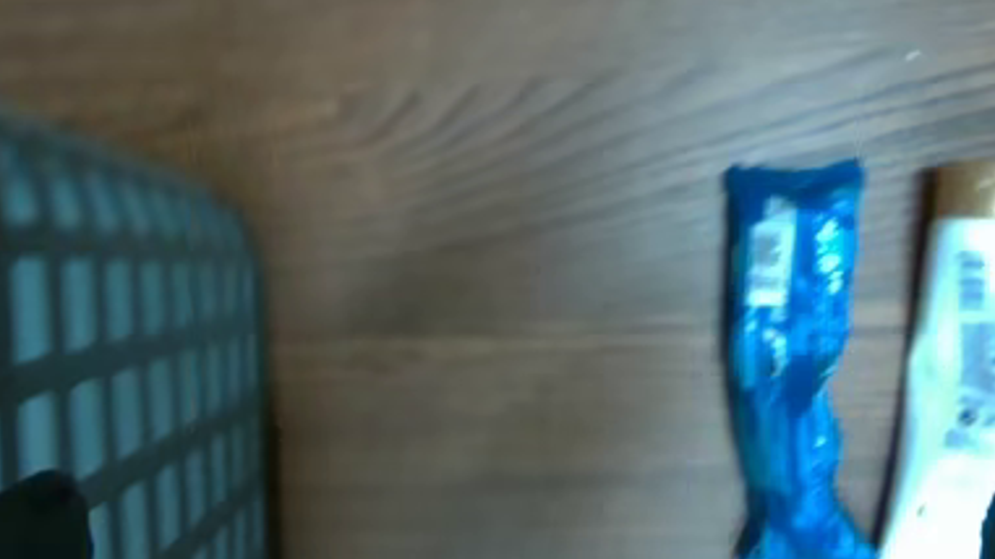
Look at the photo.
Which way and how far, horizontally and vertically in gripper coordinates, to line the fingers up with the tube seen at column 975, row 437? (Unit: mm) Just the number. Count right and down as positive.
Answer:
191, 166
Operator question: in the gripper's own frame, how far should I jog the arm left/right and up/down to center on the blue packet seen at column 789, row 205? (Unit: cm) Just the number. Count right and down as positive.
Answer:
11.9, 8.7
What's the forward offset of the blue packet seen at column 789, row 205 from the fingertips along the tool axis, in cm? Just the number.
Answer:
27.3
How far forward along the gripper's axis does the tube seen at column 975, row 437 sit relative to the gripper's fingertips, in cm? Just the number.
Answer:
20.9
